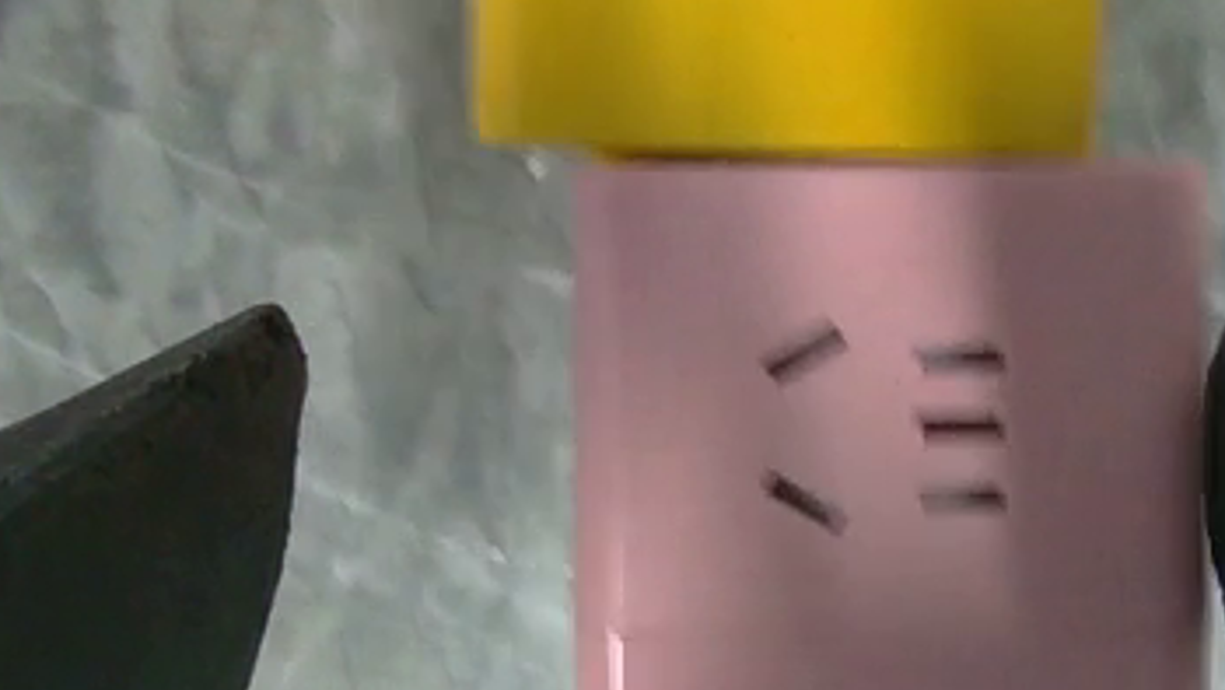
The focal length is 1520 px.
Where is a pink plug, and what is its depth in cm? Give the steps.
Location: (894, 348)
Opposite edges: (579, 479), (1198, 479)
Size in pixels = 1198 - 579 = 619 px
Real size ≈ 5.8 cm
Distance from the camera = focal length * real size / size in pixels = 1520 * 5.8 / 619 = 14.2 cm
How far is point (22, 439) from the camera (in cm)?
10.5
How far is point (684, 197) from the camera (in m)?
0.141
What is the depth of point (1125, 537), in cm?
14.1
